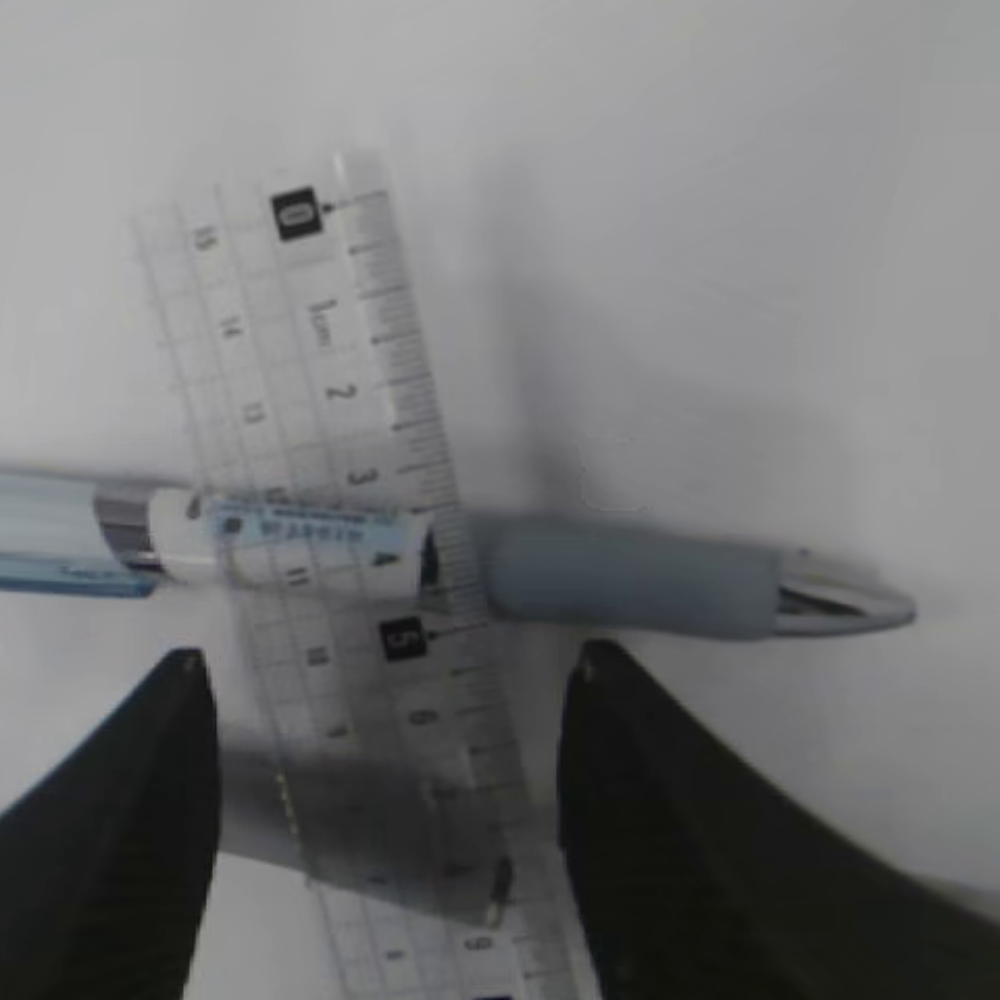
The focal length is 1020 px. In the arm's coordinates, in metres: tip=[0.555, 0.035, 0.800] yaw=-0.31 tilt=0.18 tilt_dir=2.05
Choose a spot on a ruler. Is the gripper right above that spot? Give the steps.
Ruler: at (344, 561)
Spot straight below the gripper: (386, 654)
Error right in the picture ≈ -0.005 m
Error up in the picture ≈ 0.014 m
Picture right, in the arm's axes = (cos(yaw), sin(yaw)) = (cos(-0.31), sin(-0.31)) = (0.952, -0.305)
Picture up, in the arm's axes = (-sin(yaw), cos(yaw)) = (0.305, 0.952)
Move = error right · picture right + error up · picture up = -0.005 · (0.952, -0.305) + 0.014 · (0.305, 0.952) = (0.000, 0.015) m
Target = tip + move = (0.555, 0.035) + (0.000, 0.015) = (0.555, 0.050) m
Length of the move = √(0.000² + 0.015²) = 0.015 m
Lined up (within 0.02 m)? 0.015 < 0.02, so yes
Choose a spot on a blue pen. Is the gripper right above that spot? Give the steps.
Blue pen: at (305, 553)
Spot straight below the gripper: (386, 654)
Error right in the picture ≈ -0.010 m
Error up in the picture ≈ 0.015 m
Picture right, in the arm's axes = (cos(yaw), sin(yaw)) = (cos(-0.31), sin(-0.31)) = (0.952, -0.305)
Picture up, in the arm's axes = (-sin(yaw), cos(yaw)) = (0.305, 0.952)
Move = error right · picture right + error up · picture up = -0.010 · (0.952, -0.305) + 0.015 · (0.305, 0.952) = (-0.005, 0.017) m
Target = tip + move = (0.555, 0.035) + (-0.005, 0.017) = (0.550, 0.052) m
Length of the move = √((-0.005)² + 0.017²) = 0.018 m
Lined up (within 0.02 m)? 0.018 < 0.02, so yes
